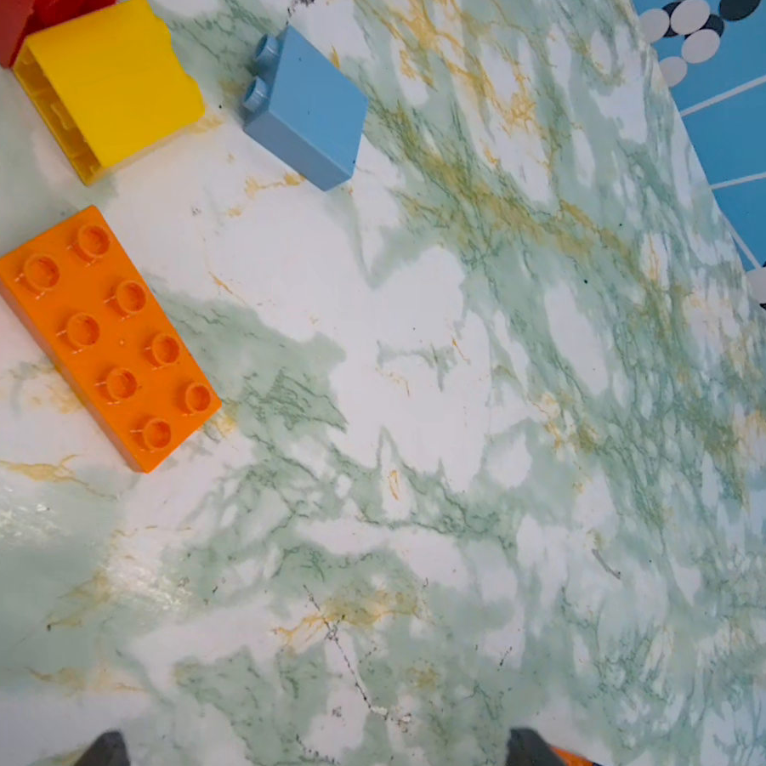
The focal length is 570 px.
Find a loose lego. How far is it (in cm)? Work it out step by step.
Pixel: (108, 339)
Opposite edges: (61, 374), (160, 307)
Apparent span = √((160 − 61)² + (374 − 307)²) = 120 px
Actual span ≈ 3.3 cm
Depth = focal length × actual span / apparent span = 570 × 3.3 / 120 = 15.7 cm
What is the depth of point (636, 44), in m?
0.408
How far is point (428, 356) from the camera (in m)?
0.258
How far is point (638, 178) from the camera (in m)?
0.407
